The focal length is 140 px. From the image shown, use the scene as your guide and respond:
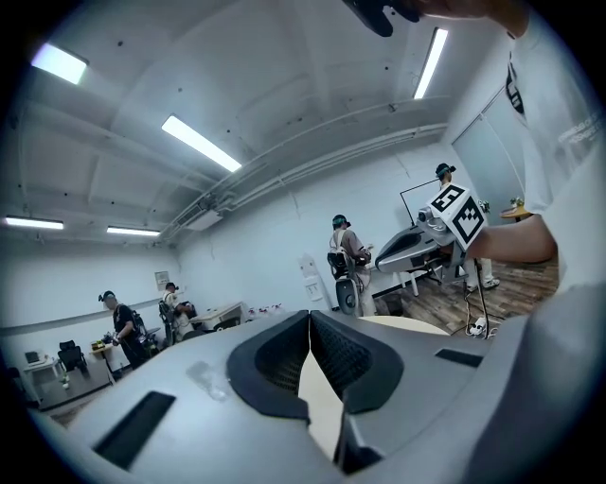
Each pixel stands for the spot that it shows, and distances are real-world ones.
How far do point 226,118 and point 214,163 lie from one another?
975mm

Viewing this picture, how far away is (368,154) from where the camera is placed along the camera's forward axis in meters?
2.67

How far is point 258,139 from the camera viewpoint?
2320 millimetres

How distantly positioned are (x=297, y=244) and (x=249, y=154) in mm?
2135

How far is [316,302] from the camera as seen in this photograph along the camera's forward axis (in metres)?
2.54

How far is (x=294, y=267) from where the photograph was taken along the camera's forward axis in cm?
285.7

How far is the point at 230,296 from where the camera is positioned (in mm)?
3157

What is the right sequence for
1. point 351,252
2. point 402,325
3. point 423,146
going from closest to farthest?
point 402,325 → point 351,252 → point 423,146

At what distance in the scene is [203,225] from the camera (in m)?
3.03

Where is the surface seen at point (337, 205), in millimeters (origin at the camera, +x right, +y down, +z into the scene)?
(639, -721, 2762)

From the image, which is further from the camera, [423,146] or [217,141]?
[423,146]

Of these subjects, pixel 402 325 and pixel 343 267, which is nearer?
pixel 402 325

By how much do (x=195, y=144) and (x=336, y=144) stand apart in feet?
8.42

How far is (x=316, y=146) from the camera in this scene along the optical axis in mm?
2728

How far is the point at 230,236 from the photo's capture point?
3246 mm

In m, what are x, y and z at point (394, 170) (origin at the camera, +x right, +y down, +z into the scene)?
(1.864, -1.496, 2.536)

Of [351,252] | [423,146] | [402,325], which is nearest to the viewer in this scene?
[402,325]

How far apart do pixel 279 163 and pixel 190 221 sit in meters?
2.42

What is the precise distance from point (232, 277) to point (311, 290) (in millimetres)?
1957

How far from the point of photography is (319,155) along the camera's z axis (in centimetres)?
272.4

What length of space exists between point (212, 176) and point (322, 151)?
2340mm

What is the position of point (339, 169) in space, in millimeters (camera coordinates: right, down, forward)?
(719, -1529, 2795)
